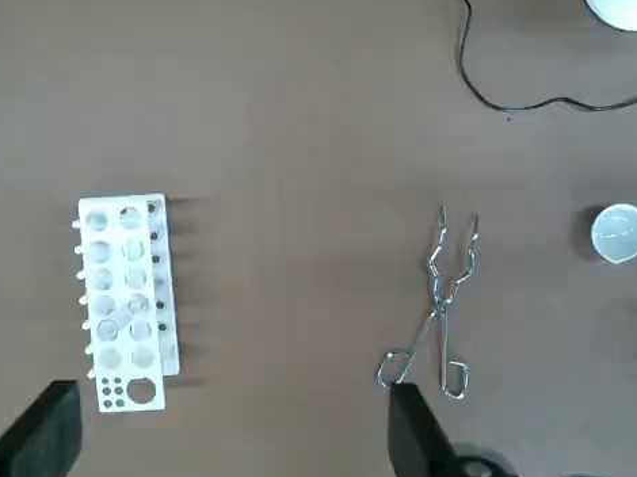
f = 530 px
> Is the rack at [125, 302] positioned less than 0.17 meters from the arm's fingertips?
[A] Yes [B] No
[B]
